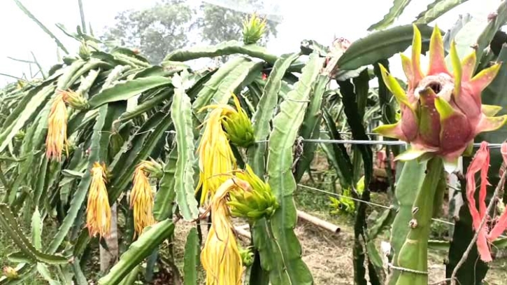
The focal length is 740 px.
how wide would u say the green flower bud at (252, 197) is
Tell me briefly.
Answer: 0.09 m or so.
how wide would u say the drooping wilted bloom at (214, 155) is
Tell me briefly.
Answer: 0.08 m or so.
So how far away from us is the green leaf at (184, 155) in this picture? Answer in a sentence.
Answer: The camera is 1.76 m from the green leaf at (184, 155).
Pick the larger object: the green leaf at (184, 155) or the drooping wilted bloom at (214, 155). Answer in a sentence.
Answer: The bigger one is the green leaf.
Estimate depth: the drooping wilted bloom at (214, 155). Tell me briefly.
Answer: Looks like 1.50 m.
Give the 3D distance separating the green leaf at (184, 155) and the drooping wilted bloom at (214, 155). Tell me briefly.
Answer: Approximately 0.27 m.
